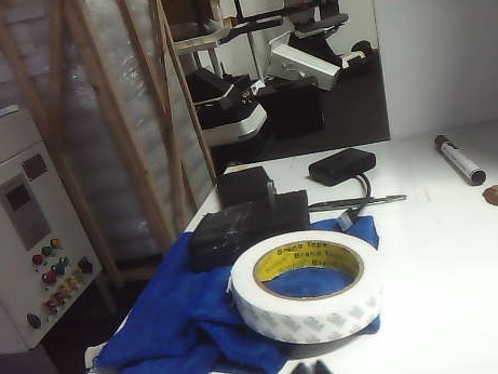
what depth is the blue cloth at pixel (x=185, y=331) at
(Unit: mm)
About 381 mm
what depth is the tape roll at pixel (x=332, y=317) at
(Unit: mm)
About 326 mm
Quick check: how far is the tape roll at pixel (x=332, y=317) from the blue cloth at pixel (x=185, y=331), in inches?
About 5.0 in
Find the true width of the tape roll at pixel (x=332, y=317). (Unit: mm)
About 107 mm
